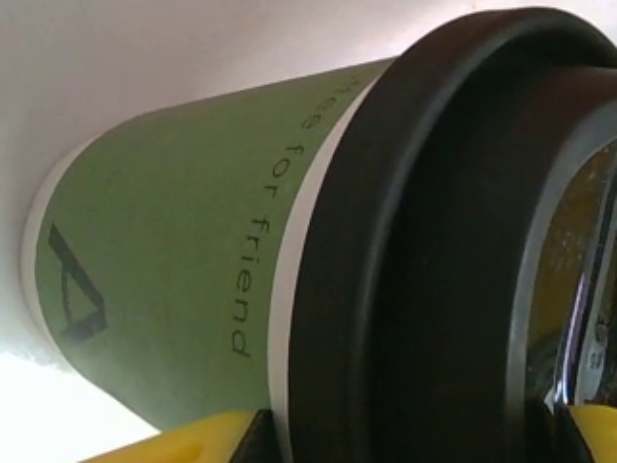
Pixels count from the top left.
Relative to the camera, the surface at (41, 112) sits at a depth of 16.6 centimeters.
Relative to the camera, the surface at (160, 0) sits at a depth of 18.2 centimeters.
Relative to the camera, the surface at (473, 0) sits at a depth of 26.6 centimeters.
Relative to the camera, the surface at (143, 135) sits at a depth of 13.9 centimeters.
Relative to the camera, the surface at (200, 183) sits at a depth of 10.9 centimeters.
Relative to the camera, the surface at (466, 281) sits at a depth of 7.7 centimeters.
